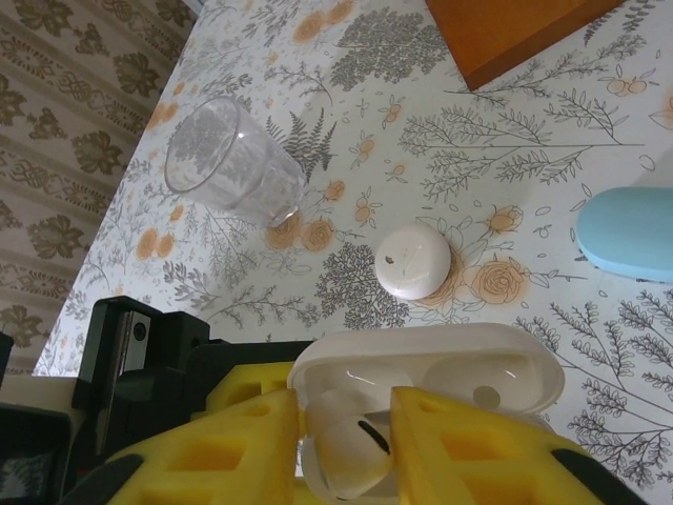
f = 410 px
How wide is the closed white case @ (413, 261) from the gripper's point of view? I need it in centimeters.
around 4.9 centimeters

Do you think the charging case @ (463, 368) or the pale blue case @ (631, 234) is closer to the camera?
the charging case

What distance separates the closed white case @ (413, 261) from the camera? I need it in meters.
around 0.251 meters

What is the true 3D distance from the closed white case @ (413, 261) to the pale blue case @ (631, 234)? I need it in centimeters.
around 11.1 centimeters

